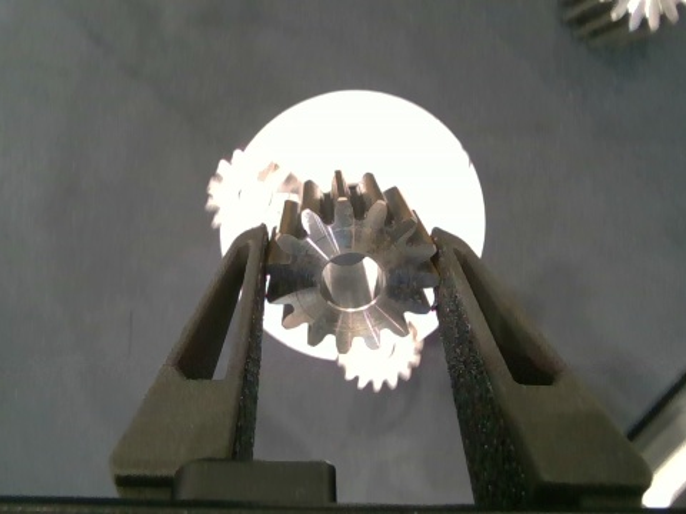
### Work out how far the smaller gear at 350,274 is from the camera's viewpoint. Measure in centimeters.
Approx. 11.5 centimeters.

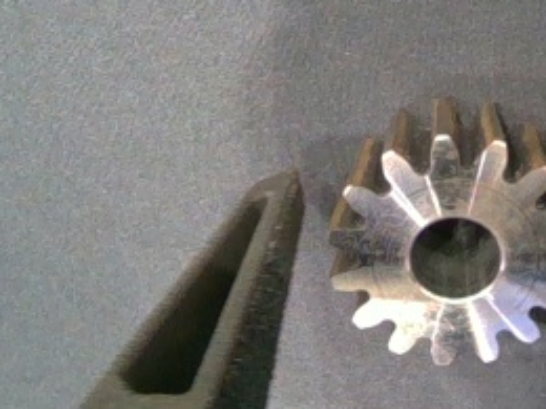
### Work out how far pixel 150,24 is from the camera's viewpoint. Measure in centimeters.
Approx. 13.3 centimeters.

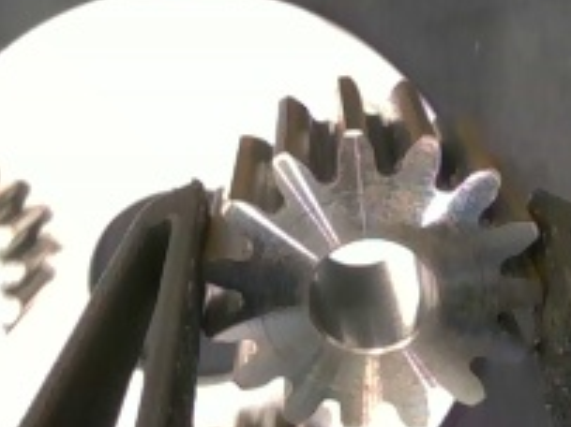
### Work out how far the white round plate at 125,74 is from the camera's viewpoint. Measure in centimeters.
Approx. 20.5 centimeters.

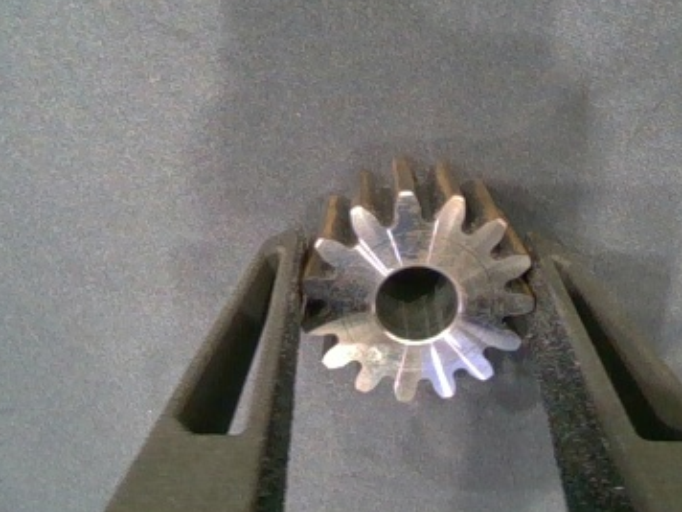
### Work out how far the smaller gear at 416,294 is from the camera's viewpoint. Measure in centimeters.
Approx. 12.2 centimeters.

